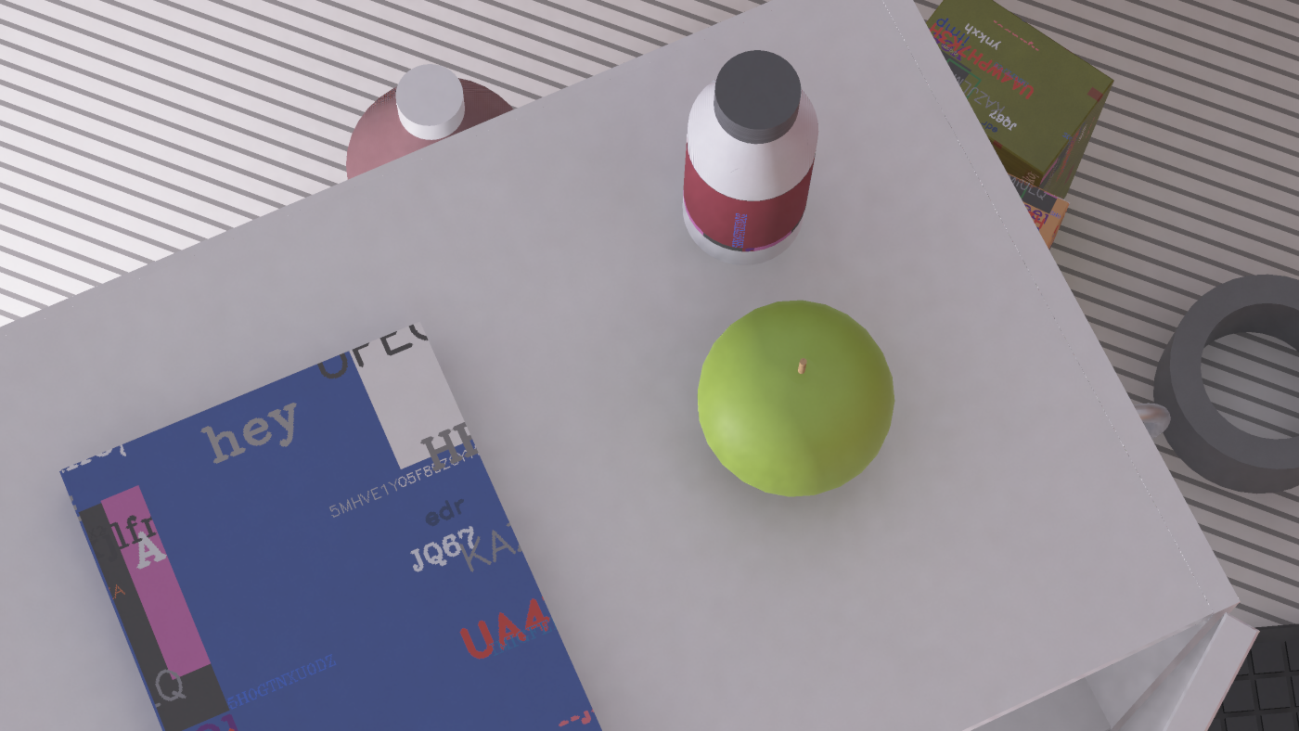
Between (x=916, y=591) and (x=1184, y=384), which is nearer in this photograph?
(x=916, y=591)

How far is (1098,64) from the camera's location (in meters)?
1.61

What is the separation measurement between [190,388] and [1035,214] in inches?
19.30

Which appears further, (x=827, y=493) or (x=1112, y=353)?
(x=1112, y=353)

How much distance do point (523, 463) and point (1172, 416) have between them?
1.844 feet

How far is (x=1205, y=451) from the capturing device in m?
1.50

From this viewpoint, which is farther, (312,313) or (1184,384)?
(1184,384)

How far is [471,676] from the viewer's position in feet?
3.31

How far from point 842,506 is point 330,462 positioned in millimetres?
190

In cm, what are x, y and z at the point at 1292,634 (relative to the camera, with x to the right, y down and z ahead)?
(33.9, 14.2, 149.1)

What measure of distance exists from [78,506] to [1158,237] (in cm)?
74.6

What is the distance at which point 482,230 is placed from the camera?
3.553 ft

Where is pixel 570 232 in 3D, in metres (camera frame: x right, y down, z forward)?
(-0.030, -0.051, 1.083)

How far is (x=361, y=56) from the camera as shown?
63.08 inches

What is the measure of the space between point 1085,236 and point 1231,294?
98 mm

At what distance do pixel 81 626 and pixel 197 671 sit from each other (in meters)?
0.05

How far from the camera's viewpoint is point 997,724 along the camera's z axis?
125.1 cm

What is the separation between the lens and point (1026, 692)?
103.0 centimetres

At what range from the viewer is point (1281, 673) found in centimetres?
148.4

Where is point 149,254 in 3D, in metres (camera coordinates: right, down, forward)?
(-0.276, -0.061, 1.563)

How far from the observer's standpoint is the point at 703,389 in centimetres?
101.8
